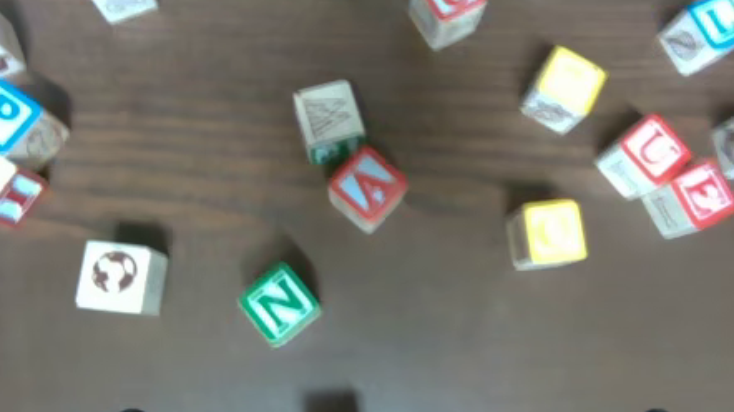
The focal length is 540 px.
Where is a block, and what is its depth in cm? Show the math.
Location: (366, 183)
Opposite edges: (340, 165), (393, 211)
Apparent size = sqrt((393 - 340)^2 + (211 - 165)^2) = 70 px
Physical size ≈ 3.5 cm
Depth = focal length * physical size / apparent size = 540 * 3.5 / 70 = 27.0 cm
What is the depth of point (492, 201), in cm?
30.8
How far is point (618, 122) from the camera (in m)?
0.324
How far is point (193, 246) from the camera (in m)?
0.289
